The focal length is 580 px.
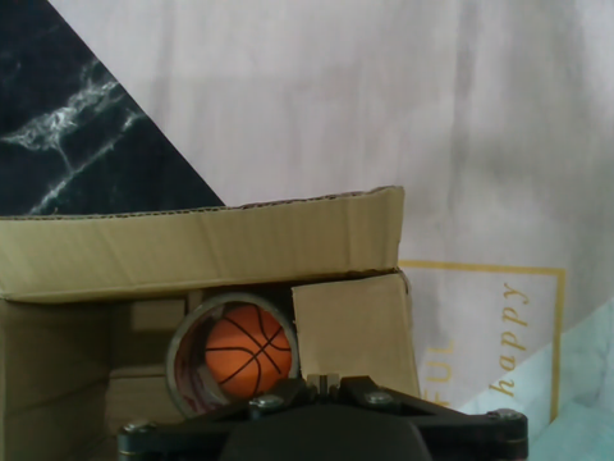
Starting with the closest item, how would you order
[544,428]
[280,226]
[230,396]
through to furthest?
[280,226] < [230,396] < [544,428]

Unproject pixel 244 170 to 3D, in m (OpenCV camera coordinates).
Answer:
(-0.046, -0.045, 0.436)

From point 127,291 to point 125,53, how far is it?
244 mm

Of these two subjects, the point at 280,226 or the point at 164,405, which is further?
the point at 164,405

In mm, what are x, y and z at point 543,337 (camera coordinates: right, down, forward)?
(169, 77, 409)

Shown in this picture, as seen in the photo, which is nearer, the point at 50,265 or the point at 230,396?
the point at 50,265

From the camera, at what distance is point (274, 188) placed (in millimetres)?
433

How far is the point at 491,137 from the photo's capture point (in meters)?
0.42

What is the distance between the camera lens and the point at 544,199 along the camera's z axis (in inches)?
16.45

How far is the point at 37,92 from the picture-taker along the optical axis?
0.45 m

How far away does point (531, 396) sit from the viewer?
406mm

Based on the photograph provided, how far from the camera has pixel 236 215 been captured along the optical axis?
249 mm

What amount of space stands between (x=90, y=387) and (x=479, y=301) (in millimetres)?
271

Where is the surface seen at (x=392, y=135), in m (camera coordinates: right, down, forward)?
(0.064, -0.072, 0.431)

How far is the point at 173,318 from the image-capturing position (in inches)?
16.28

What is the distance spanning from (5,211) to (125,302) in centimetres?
12.1

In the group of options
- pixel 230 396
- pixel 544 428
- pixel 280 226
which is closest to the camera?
pixel 280 226

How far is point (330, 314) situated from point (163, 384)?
0.18 metres

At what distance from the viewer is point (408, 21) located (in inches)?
17.21

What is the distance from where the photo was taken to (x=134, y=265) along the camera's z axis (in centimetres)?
26.7

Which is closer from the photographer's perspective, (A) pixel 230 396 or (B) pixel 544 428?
(A) pixel 230 396

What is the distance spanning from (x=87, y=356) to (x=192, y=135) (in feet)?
0.57

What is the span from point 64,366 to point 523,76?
1.212 ft
